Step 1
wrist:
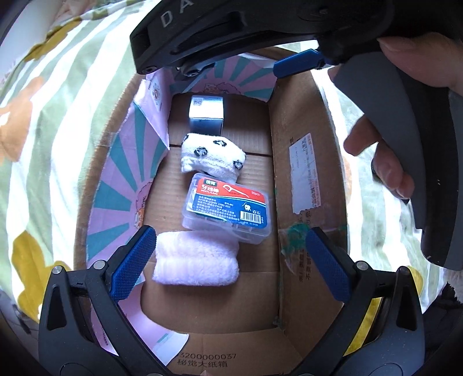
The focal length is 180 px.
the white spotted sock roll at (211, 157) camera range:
17.2 cm.
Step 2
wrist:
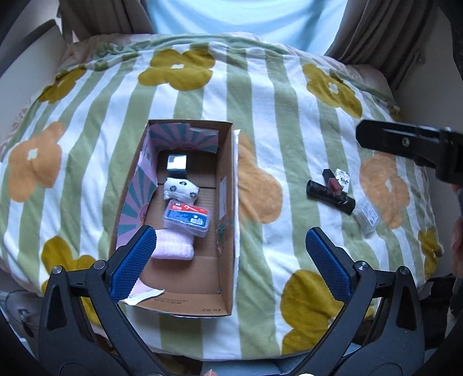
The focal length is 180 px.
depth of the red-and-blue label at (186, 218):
28.7 cm.
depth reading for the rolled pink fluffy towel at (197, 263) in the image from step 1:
13.7 cm.
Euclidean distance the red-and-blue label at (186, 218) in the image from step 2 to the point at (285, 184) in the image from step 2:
23.4 cm.
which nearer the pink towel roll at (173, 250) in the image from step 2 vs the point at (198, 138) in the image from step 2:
The pink towel roll at (173, 250) in the image from step 2.
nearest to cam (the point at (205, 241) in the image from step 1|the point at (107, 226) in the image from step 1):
The point at (107, 226) in the image from step 1.
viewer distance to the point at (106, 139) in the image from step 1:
9.7 cm.
